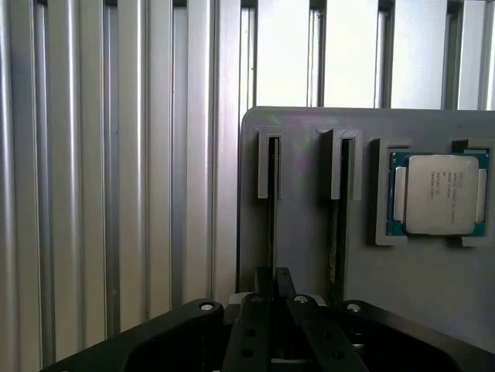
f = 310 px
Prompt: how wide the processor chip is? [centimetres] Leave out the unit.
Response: 3.7

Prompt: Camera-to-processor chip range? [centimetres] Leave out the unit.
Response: 15.8

